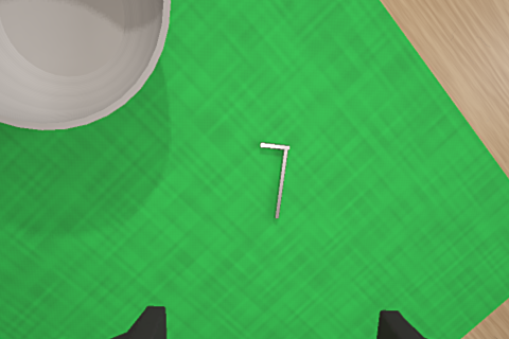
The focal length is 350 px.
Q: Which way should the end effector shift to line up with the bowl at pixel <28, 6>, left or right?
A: Left.
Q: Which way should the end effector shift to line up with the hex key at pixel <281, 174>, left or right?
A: Right.
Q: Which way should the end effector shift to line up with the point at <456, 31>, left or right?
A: Right.
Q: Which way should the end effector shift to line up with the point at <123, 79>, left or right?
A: Left.
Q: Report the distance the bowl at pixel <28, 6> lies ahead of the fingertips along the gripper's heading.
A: 9.1 centimetres.
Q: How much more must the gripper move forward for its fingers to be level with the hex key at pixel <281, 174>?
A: 10.6 centimetres.
